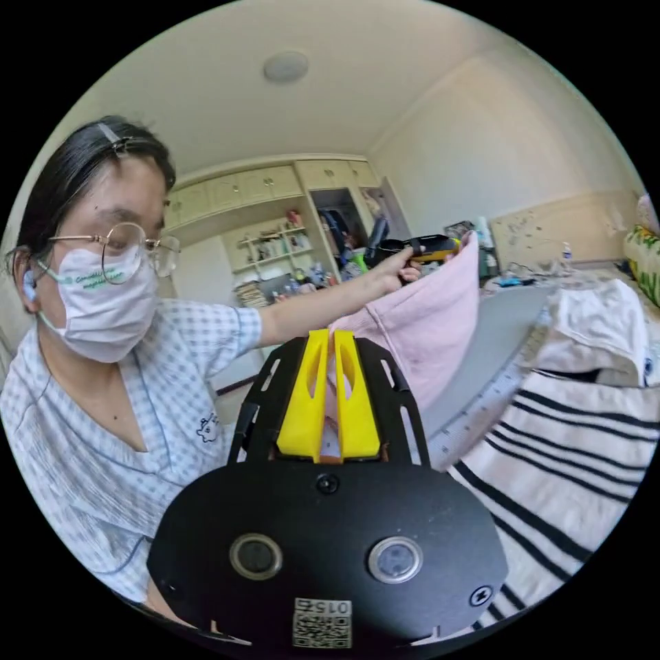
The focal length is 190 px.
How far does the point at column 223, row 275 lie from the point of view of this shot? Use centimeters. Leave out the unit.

266.2

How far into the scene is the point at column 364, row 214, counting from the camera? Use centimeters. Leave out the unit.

260.9

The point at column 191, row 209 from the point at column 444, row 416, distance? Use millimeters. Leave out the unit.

3254

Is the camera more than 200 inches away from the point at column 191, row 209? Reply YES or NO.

NO

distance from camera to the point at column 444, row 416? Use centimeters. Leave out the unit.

34.7

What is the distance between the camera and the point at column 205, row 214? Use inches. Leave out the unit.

78.0

